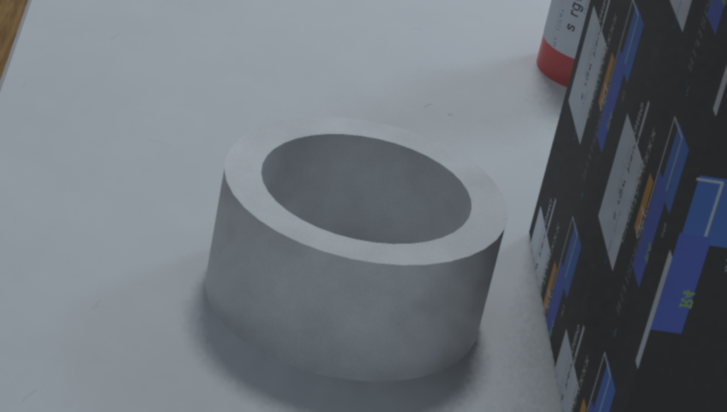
Check whether the distance from the camera to pixel x=676, y=363 is below 60 inches. (Y/N)
Y.
Camera-wise, pixel x=551, y=125 or pixel x=615, y=204, which is closer?
pixel x=615, y=204
Which of pixel x=674, y=112 or pixel x=527, y=289 is the shorter distance from the camera?
pixel x=674, y=112
In three-dimensional space, how far apart are pixel x=527, y=289 and pixel x=371, y=275 (inches)? No need to be exact.
4
